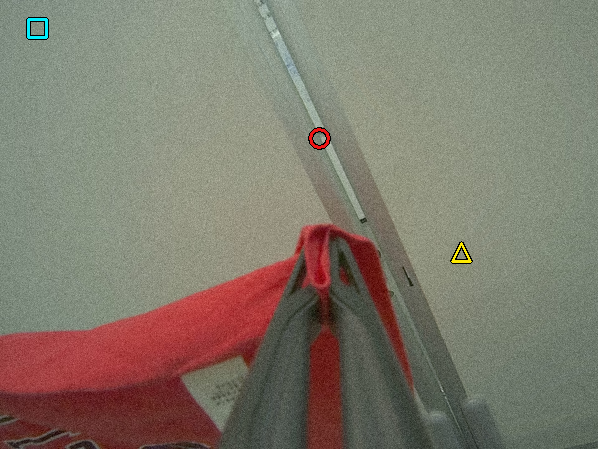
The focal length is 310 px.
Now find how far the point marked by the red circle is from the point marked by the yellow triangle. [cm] Approximately 25.9 cm.
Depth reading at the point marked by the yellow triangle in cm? Approximately 42.9 cm.
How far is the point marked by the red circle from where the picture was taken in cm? Approximately 43.1 cm.
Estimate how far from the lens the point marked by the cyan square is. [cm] Approximately 45.2 cm.
